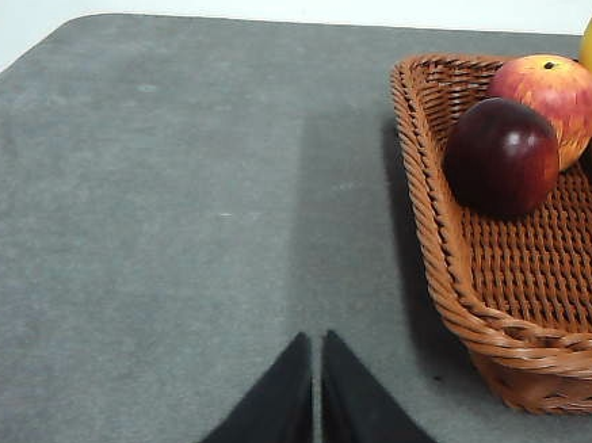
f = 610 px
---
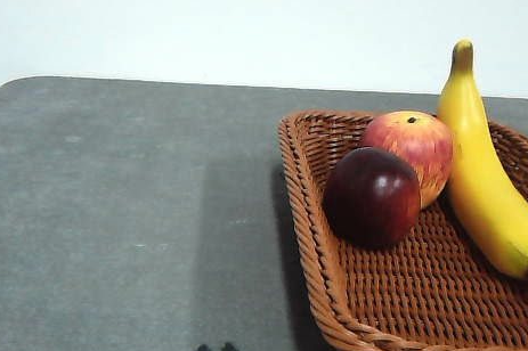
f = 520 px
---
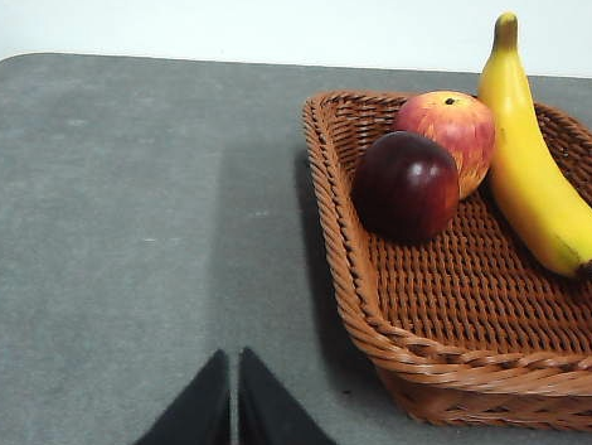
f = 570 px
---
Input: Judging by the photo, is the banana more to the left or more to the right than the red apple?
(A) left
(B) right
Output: B
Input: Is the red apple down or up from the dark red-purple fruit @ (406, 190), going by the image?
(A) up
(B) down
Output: A
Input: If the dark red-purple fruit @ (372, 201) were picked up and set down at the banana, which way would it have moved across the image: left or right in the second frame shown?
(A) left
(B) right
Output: B
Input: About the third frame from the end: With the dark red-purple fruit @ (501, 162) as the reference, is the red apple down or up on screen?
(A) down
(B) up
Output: B
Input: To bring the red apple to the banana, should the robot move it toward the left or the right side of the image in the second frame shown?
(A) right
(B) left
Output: A
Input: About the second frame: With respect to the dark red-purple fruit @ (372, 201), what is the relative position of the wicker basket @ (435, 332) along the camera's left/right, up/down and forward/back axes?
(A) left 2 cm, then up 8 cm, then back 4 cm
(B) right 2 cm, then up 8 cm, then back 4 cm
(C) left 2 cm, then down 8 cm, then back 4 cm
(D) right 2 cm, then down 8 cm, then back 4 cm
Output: D
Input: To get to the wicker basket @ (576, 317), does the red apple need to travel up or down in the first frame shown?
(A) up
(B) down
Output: B
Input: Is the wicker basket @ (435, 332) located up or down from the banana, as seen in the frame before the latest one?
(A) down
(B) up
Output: A
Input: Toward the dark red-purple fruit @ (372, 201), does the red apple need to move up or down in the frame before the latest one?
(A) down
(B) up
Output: A
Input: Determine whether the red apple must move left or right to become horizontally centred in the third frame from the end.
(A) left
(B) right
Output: A
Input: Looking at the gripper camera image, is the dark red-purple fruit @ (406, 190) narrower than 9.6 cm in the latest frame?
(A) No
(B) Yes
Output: B
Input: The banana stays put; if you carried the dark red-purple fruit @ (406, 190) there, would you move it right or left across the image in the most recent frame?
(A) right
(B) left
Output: A
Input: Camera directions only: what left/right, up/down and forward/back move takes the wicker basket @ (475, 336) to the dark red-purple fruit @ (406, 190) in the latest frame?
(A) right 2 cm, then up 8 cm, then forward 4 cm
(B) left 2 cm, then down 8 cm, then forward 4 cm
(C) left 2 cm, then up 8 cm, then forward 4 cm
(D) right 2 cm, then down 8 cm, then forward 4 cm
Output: C
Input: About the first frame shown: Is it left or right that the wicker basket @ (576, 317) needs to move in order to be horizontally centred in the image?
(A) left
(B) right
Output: A
